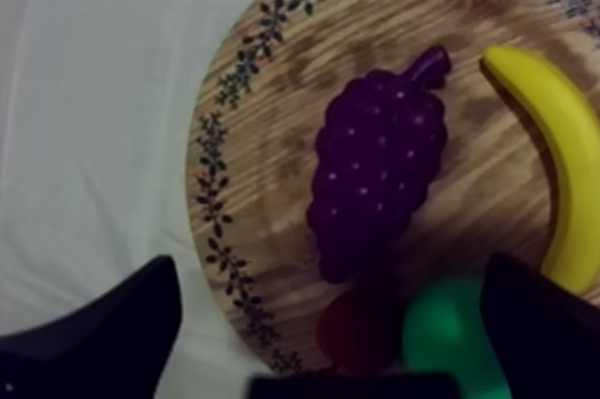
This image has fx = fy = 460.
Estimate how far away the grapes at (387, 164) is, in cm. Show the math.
Real span ≈ 6.5 cm
Edges: (316, 156), (438, 171)
Span in the image = √((438 - 316)² + (171 - 156)²) = 123 px
Distance from the camera = focal length · real span / span in the image = 460 · 6.5 / 123 = 24.3 cm
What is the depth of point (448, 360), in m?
0.209
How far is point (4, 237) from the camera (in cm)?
38.9
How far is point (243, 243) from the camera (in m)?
0.299
